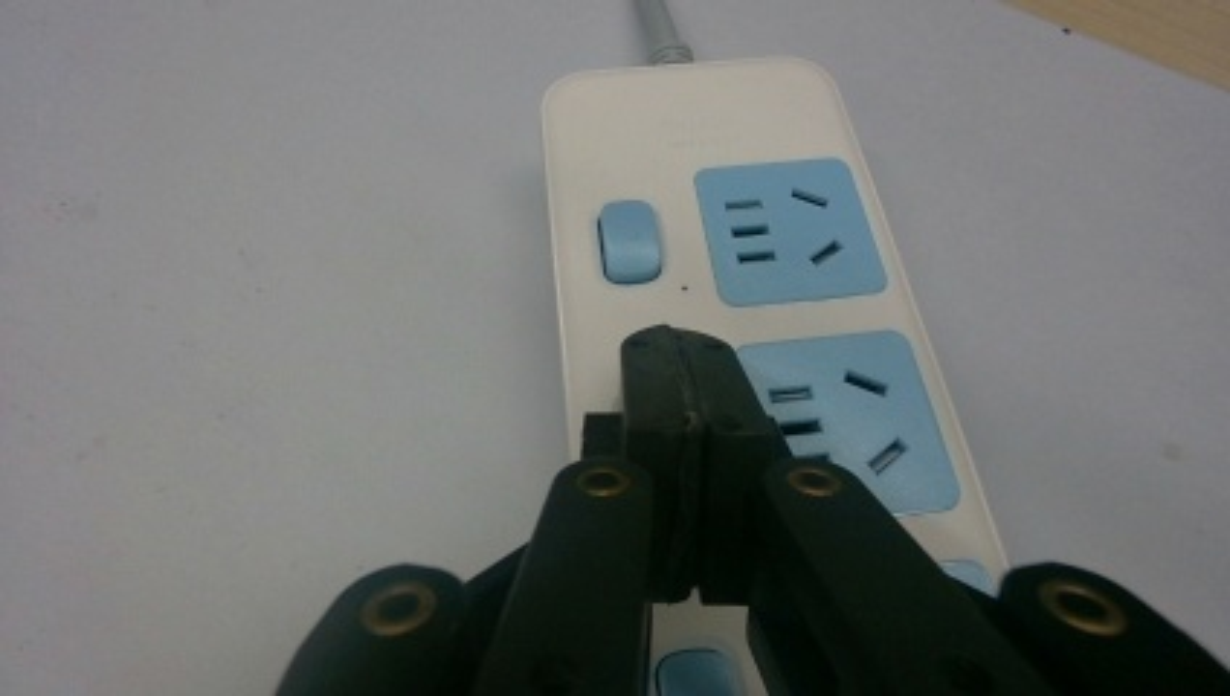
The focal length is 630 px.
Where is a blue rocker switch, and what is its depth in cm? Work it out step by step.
Position in the image: (628, 242)
Edges: (599, 242), (659, 242)
Apparent size = 659 - 599 = 60 px
Actual size ≈ 1.2 cm
Depth = focal length * actual size / apparent size = 630 * 1.2 / 60 = 12.6 cm
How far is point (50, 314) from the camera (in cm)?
15.2
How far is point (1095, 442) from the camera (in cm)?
14.2
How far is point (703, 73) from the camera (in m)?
0.15
